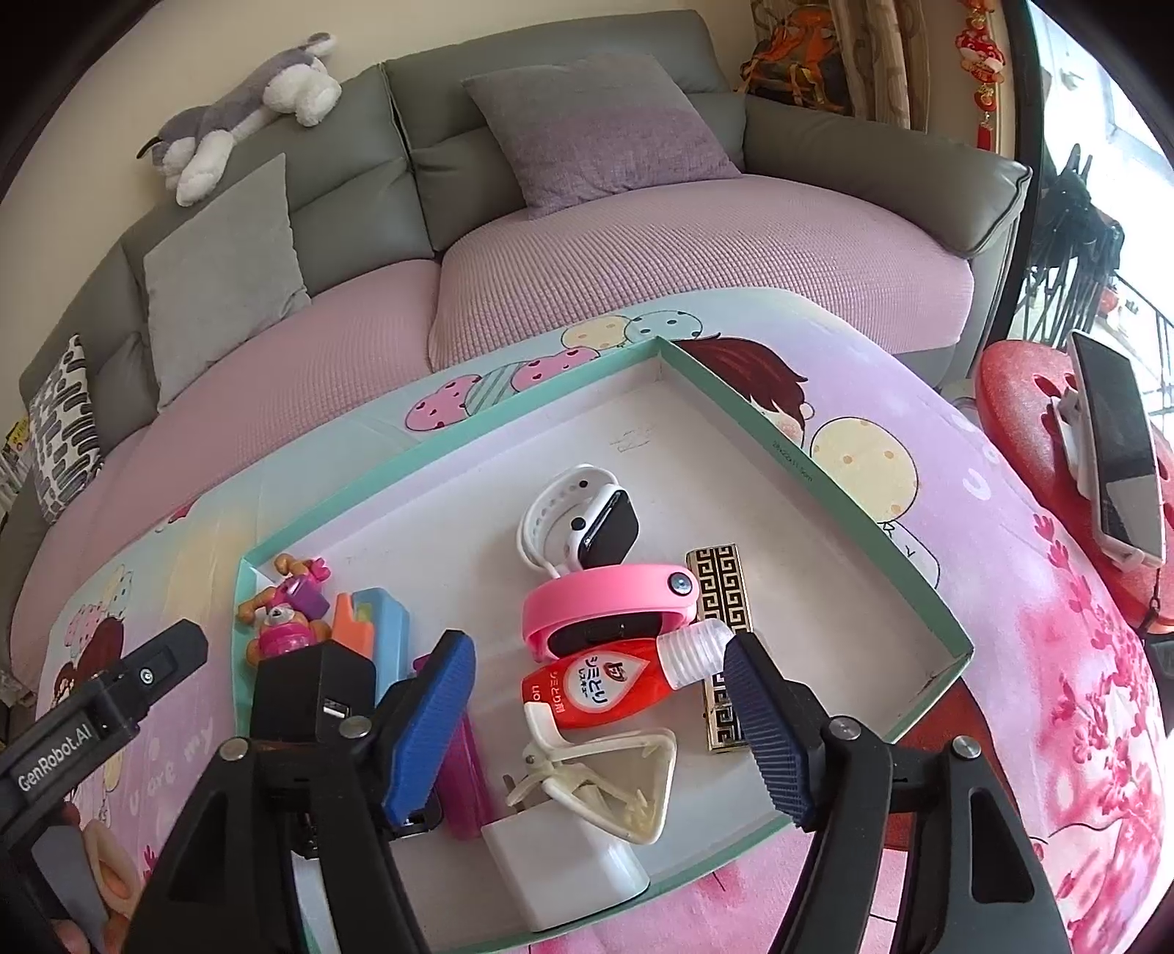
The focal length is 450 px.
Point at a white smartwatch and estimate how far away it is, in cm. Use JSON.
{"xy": [601, 534], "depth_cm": 17.6}
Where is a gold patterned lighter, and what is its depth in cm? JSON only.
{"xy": [715, 568], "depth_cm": 17.0}
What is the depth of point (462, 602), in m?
0.201
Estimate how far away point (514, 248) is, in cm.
51.0
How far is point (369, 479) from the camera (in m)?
0.227
